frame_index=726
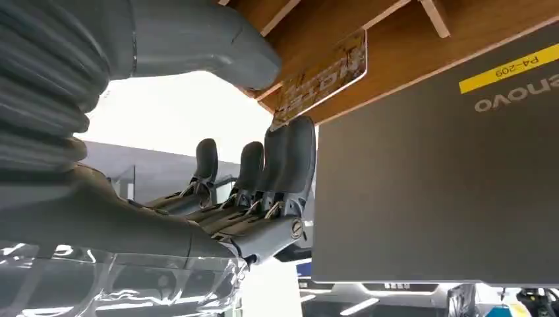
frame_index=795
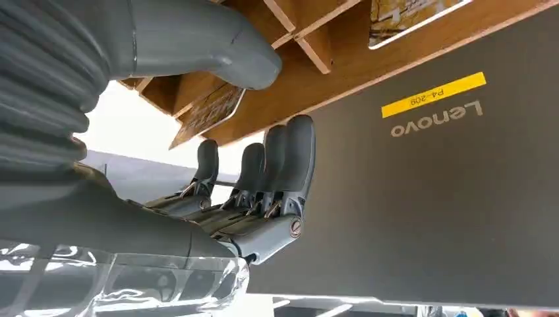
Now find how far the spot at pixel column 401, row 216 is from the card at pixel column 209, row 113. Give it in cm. 14.4
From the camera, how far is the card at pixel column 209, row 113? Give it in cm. 14.8
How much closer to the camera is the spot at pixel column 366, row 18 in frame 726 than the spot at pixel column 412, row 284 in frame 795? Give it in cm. 4.1
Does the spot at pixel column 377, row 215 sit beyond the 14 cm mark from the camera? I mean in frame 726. Yes
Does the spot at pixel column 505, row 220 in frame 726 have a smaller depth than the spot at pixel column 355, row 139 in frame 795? Yes
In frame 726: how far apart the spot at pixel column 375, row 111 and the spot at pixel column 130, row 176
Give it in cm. 346.4
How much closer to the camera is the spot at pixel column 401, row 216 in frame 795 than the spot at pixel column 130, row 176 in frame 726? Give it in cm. 304.0
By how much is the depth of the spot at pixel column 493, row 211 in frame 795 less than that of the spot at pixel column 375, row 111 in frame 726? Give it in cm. 12.0
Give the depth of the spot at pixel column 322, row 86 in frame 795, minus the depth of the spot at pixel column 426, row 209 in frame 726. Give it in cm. -6.4
